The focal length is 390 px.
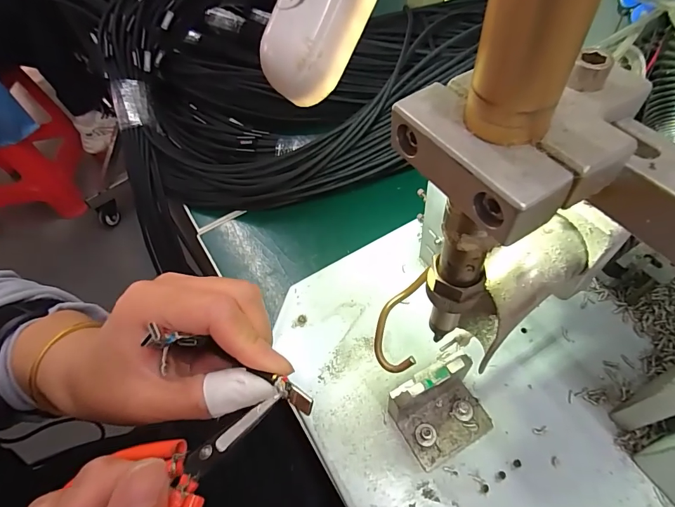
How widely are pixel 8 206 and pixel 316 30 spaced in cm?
165.9

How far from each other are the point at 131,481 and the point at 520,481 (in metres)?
0.20

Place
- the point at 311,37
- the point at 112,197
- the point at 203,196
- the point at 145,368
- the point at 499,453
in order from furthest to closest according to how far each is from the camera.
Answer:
1. the point at 112,197
2. the point at 203,196
3. the point at 499,453
4. the point at 145,368
5. the point at 311,37

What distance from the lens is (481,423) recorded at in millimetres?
235

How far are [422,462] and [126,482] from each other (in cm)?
15.9

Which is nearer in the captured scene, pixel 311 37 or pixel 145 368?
pixel 311 37

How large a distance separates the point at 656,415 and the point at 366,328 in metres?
0.17

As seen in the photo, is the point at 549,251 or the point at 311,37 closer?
the point at 311,37

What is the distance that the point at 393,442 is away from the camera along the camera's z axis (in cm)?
23.4

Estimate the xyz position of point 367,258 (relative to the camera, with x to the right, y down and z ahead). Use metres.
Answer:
(0.024, 0.004, 0.312)

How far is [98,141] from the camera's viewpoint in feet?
4.55

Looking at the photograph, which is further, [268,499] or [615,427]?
[268,499]

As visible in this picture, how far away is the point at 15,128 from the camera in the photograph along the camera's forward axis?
1235 millimetres

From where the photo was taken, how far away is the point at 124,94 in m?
0.39

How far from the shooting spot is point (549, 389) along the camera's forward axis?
0.24 metres

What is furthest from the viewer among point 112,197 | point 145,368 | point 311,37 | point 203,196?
point 112,197

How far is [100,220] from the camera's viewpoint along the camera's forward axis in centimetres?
139.7

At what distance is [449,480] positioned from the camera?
0.22m

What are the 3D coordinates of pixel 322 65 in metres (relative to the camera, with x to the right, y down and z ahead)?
(-0.004, -0.048, 0.101)

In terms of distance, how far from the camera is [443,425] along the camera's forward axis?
9.26 inches

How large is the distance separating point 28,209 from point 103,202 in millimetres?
260

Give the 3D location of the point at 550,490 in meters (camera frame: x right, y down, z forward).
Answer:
(0.119, 0.131, 0.214)

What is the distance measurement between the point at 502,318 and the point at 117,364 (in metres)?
0.17
